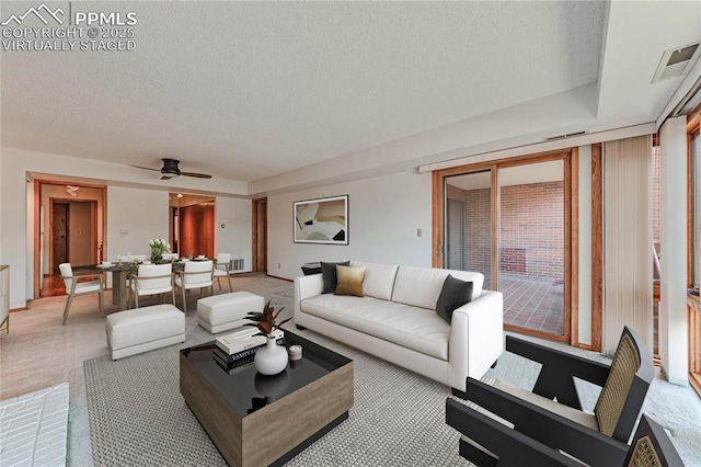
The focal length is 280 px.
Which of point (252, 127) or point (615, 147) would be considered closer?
point (615, 147)

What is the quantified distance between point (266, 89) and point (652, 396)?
13.5ft

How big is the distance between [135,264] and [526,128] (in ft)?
18.6

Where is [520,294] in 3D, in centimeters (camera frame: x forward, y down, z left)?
(359, 79, -220)

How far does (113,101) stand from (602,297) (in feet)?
17.7

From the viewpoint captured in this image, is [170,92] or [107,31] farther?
[170,92]

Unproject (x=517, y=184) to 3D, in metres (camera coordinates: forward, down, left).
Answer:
(3.56, -0.63, -2.14)

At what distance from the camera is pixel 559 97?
2703 millimetres

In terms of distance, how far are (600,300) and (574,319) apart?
1.09 feet

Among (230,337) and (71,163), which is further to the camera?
(71,163)

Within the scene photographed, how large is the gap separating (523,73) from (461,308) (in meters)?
2.05

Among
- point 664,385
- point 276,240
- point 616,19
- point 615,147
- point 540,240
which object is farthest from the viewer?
point 276,240

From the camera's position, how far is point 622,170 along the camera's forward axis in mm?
2752

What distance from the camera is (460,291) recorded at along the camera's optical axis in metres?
2.50

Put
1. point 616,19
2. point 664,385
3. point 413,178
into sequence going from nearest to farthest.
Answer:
point 616,19, point 664,385, point 413,178

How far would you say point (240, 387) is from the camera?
1.66 meters

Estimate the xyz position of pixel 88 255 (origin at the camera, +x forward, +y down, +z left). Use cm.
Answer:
(927, 75, 876)

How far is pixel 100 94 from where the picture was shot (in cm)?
268

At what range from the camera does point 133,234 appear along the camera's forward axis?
21.0 feet

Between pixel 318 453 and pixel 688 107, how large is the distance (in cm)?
370

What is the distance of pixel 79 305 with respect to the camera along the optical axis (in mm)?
4699

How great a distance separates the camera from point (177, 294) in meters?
5.55

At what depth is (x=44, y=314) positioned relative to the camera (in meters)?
4.25
